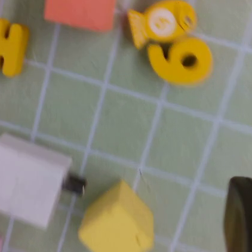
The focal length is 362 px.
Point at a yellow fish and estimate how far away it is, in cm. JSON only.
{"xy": [162, 21], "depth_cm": 21.8}
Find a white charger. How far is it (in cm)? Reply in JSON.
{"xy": [22, 186], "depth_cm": 24.8}
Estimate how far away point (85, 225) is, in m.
0.233
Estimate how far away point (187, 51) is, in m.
0.222
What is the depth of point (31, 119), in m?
0.252
